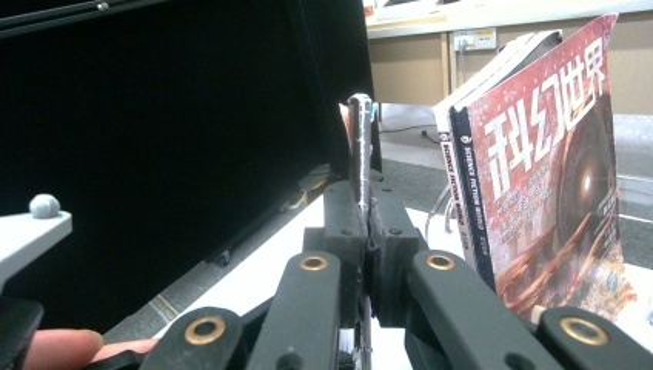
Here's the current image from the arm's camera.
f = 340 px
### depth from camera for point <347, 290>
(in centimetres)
Roughly 8.0 centimetres from the viewpoint.

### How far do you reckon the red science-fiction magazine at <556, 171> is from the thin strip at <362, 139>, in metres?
Roughly 0.175 metres in a straight line.

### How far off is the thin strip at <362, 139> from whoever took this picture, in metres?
Close to 0.096 metres.

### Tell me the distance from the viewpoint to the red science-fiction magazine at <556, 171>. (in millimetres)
It's roughly 208 millimetres from the lens.

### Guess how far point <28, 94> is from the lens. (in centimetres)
About 88.2 centimetres.

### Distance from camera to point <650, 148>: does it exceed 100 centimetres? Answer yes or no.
Yes.

